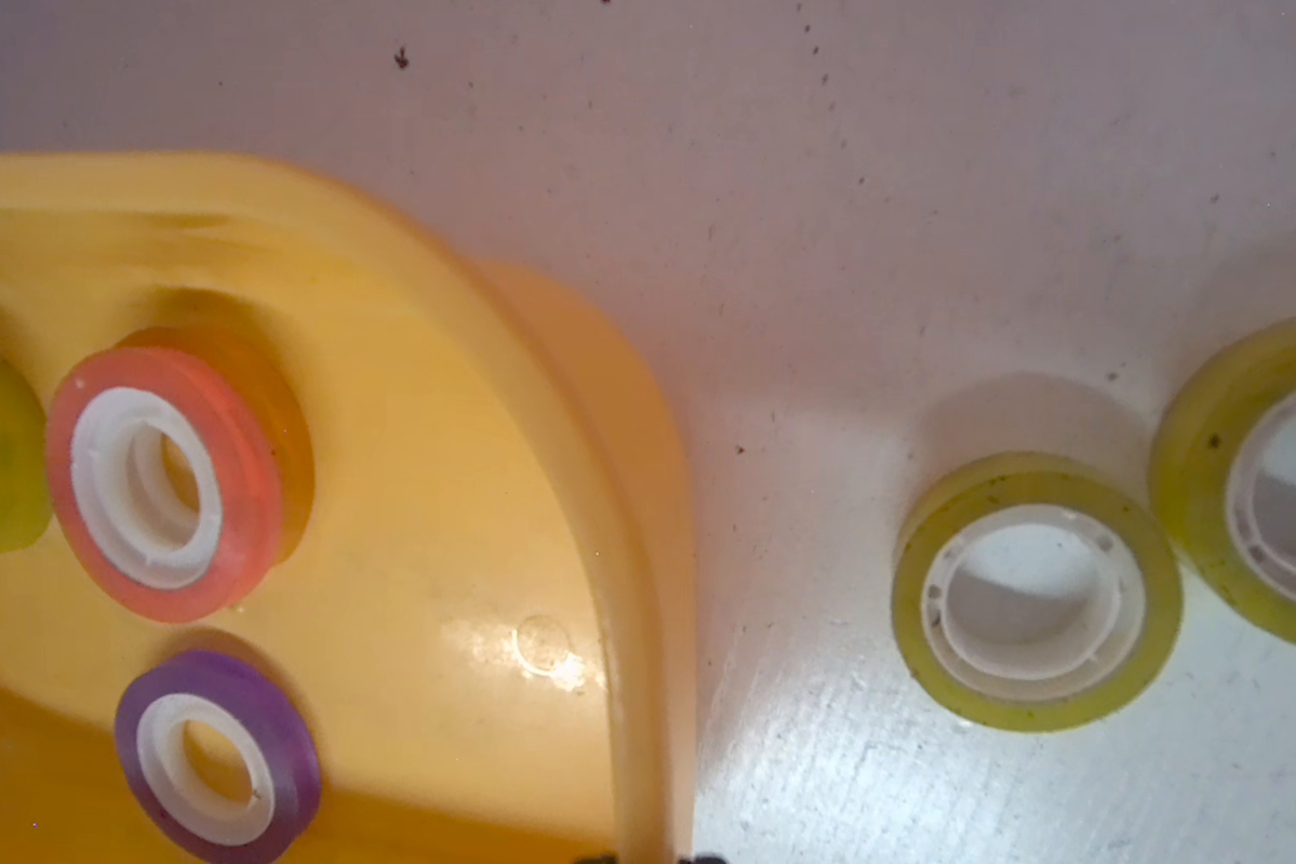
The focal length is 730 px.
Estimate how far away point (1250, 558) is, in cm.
12.1
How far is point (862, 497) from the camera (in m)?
0.154
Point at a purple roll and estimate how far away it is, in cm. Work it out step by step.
Pixel: (212, 689)
Endpoints: (150, 670), (288, 845)
Apparent size = sqrt((288 - 150)**2 + (845 - 670)**2) = 223 px
Actual size ~ 5.3 cm
Distance from the camera = focal length * actual size / apparent size = 730 * 5.3 / 223 = 17.3 cm
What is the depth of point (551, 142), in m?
0.160
